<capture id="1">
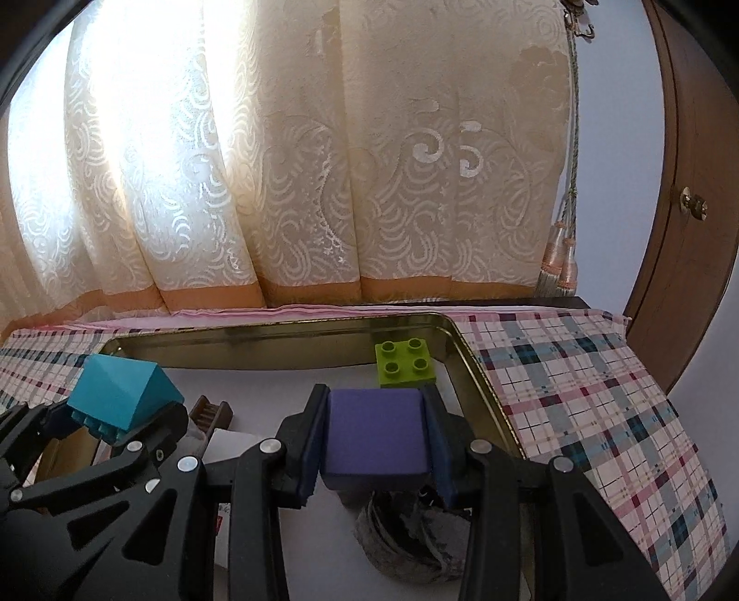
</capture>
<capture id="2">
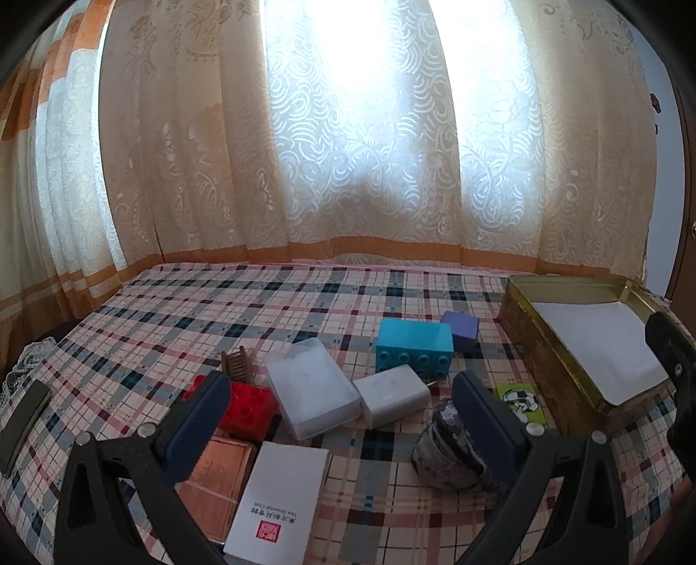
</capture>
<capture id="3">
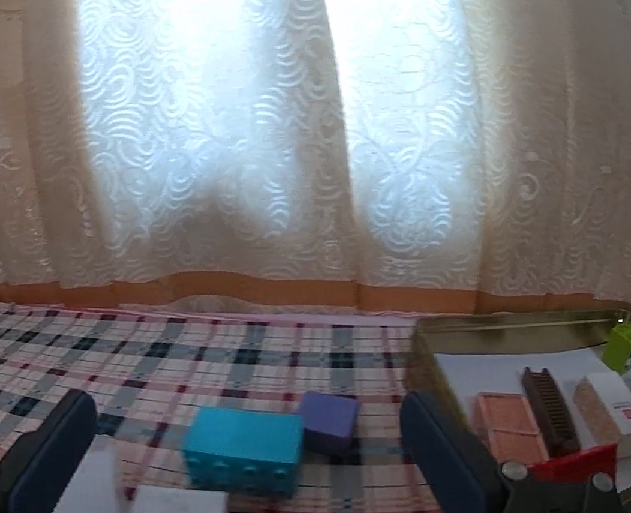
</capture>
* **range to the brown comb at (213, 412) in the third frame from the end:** 15.8 cm
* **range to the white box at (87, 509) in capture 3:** 12.0 cm
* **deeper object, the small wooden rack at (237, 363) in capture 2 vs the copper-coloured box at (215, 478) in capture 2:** the small wooden rack
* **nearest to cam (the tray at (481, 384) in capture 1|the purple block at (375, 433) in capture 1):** the purple block
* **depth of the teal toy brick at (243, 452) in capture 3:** 16.8 cm
